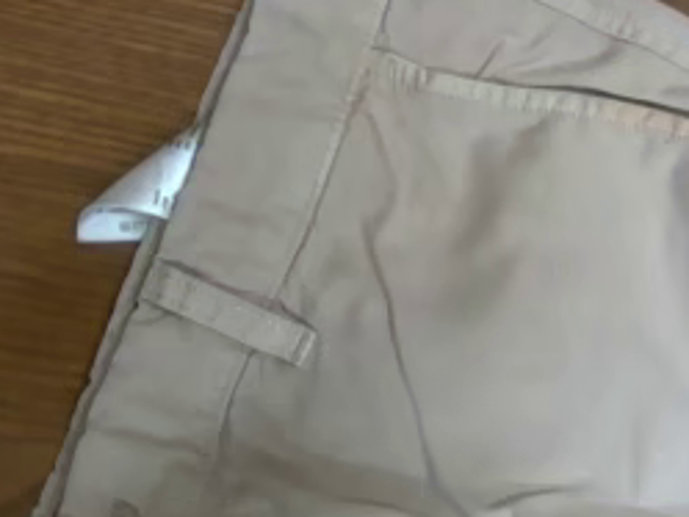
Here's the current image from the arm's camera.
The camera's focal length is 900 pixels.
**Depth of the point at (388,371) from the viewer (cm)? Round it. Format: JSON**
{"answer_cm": 29}

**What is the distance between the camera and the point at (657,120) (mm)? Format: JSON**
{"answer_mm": 310}

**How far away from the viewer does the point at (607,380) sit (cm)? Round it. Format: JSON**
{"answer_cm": 30}

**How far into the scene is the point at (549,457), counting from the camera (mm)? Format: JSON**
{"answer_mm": 296}

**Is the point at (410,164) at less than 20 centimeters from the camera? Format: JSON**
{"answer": false}

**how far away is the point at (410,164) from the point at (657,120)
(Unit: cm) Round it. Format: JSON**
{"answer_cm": 9}

